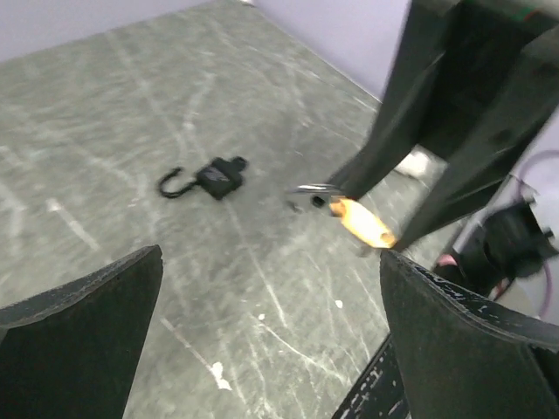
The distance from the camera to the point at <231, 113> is 65.3 cm.
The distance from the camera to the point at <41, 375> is 7.7 cm.
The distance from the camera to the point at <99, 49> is 66.4 cm.
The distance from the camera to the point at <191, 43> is 73.9 cm.
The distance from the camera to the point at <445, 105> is 20.6 cm.
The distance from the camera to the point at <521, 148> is 18.2 cm.
